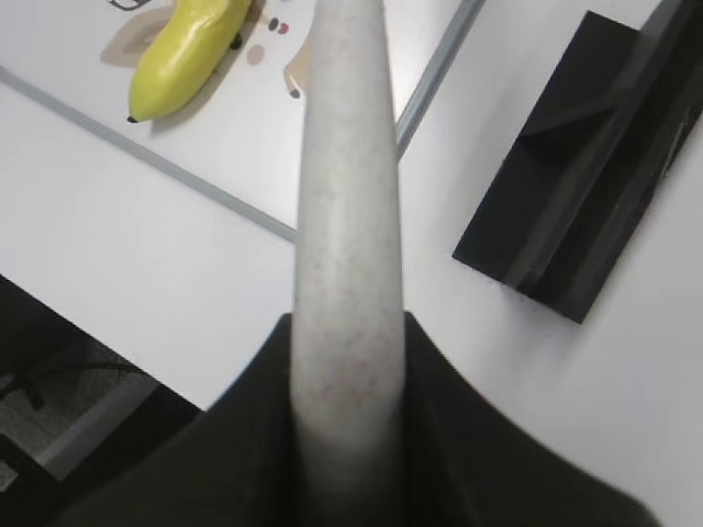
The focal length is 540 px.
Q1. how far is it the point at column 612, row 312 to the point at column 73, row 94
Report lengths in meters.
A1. 0.365

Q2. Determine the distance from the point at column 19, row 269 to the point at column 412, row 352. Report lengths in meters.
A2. 0.369

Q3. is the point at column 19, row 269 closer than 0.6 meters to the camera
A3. yes

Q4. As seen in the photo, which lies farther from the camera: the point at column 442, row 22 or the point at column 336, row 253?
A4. point at column 442, row 22

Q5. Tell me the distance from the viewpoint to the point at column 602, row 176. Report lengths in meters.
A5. 0.190

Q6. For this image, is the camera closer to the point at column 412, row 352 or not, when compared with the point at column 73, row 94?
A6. yes

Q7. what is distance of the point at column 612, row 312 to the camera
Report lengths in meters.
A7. 0.296

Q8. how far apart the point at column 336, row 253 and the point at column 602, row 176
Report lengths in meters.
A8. 0.134

